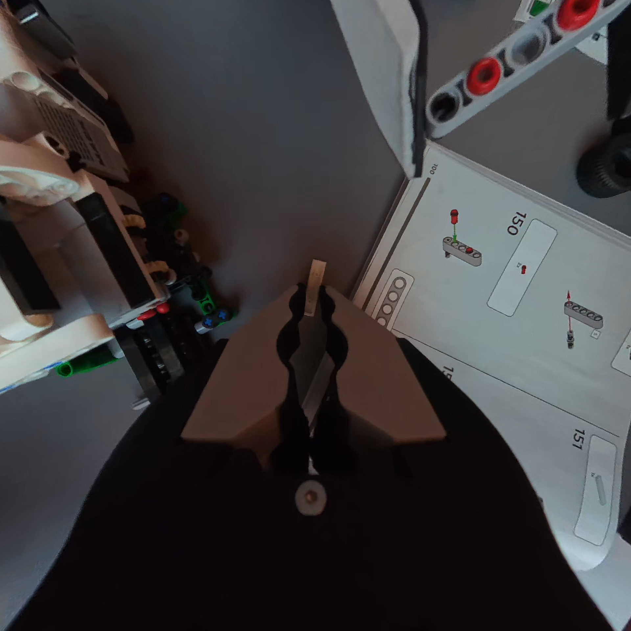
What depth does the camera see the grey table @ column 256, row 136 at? The grey table @ column 256, row 136 lies at roughly 147 millimetres from the camera.
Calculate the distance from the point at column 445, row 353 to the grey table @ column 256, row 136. The point at column 445, row 353 and the grey table @ column 256, row 136 sit about 161 millimetres from each other.
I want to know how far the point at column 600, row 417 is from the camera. From the viewpoint of this photo, the point at column 600, row 417 is 153 millimetres away.
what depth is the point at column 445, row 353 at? The camera sees the point at column 445, row 353 at a depth of 150 millimetres.
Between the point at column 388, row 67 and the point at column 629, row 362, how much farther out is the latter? Relative to the camera, the point at column 629, row 362 is deeper than the point at column 388, row 67 by 93 millimetres.
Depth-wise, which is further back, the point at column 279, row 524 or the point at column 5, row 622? Of the point at column 279, row 524 and the point at column 5, row 622, the one sitting further away is the point at column 5, row 622.
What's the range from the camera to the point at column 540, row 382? As far as I can tell, the point at column 540, row 382 is 152 millimetres from the camera.
